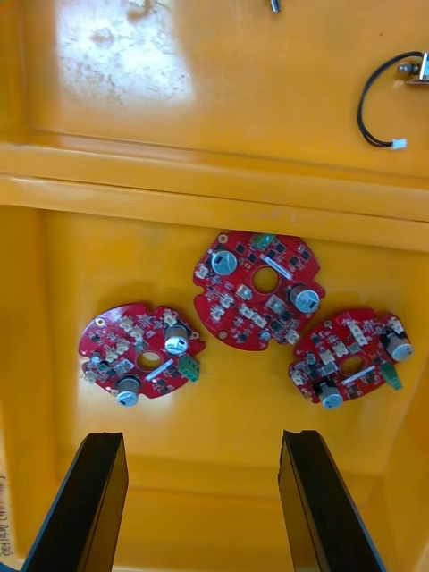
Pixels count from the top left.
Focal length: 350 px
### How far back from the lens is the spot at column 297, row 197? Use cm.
Approximately 17.2 centimetres

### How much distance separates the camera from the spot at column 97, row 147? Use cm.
Approximately 19.4 centimetres

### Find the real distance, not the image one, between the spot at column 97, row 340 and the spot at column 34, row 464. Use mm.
Approximately 121 millimetres

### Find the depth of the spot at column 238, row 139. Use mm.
Approximately 221 millimetres

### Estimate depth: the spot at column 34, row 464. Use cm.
Approximately 27.9 centimetres

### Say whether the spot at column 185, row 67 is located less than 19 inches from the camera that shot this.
Yep

